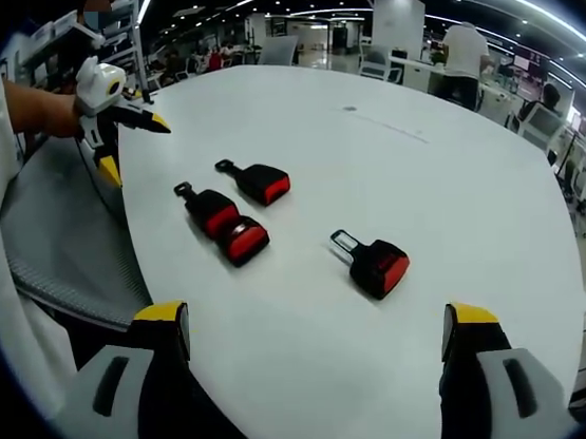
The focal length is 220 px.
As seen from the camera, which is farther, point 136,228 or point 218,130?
point 218,130

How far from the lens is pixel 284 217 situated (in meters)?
0.293

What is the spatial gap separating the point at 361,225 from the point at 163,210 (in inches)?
11.76

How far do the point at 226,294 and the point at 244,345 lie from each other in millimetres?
58

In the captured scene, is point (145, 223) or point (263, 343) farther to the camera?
point (145, 223)

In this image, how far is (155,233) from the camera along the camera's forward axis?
0.279 meters

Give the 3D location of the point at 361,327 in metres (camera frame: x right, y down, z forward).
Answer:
(0.063, 0.102, 0.185)

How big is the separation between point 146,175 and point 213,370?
40.8 centimetres

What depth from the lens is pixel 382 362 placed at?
15.7 cm

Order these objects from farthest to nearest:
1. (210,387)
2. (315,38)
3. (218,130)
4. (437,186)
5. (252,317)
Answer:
(315,38)
(218,130)
(437,186)
(252,317)
(210,387)

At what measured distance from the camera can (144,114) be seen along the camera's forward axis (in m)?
0.293

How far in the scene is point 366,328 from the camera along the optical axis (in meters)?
0.183

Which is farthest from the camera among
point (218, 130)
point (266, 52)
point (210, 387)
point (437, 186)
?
point (266, 52)

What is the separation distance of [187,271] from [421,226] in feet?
1.006

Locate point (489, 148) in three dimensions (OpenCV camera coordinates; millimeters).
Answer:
(649, -234, 498)

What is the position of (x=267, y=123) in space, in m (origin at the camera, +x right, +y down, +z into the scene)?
(-0.066, -0.240, 0.526)

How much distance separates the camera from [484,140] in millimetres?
539

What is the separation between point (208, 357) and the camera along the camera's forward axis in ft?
0.547

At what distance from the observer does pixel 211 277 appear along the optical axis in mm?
231

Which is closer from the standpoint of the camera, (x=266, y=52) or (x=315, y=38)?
(x=266, y=52)

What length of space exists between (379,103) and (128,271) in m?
0.837

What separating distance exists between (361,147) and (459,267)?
314mm

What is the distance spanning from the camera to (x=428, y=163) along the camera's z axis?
1.302ft
